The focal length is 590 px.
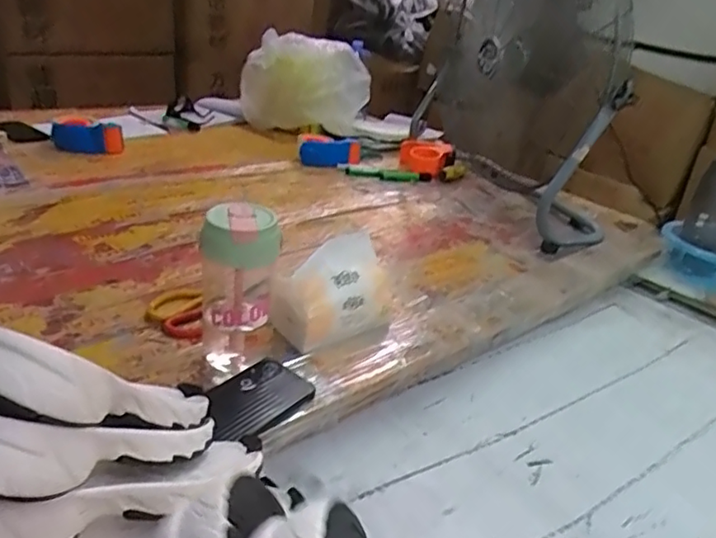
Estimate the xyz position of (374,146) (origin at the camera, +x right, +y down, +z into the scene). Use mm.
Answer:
(46, -333, 1591)

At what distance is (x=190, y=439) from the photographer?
495mm

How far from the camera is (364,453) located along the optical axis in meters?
0.652

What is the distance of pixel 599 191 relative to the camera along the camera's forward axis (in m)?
1.984

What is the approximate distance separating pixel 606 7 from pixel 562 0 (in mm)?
85

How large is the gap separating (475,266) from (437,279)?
3.84 inches

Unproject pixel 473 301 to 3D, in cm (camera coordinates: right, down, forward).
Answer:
(17.5, 4.9, 88.3)

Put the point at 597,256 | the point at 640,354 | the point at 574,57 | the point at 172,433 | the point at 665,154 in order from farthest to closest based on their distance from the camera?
the point at 665,154
the point at 574,57
the point at 597,256
the point at 640,354
the point at 172,433

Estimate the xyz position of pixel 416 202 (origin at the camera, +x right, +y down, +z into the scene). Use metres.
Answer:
(0.130, -0.147, 1.295)

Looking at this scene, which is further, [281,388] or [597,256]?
[597,256]

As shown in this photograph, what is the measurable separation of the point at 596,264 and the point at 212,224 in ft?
2.466

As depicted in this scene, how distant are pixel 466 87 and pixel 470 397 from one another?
79.9cm

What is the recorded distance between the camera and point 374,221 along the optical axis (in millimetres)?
1161

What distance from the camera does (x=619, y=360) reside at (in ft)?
2.890

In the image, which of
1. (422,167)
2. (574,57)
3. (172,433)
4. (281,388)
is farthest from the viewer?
(422,167)

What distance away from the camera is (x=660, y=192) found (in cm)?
206.0

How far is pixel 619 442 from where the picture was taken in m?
0.711

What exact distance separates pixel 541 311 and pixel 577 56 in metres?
0.660

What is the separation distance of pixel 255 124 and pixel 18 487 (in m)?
1.416

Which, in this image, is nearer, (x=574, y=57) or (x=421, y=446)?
(x=421, y=446)

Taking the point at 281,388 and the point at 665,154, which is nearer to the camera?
the point at 281,388

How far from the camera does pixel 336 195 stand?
4.116 feet

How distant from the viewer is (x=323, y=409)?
64.6cm
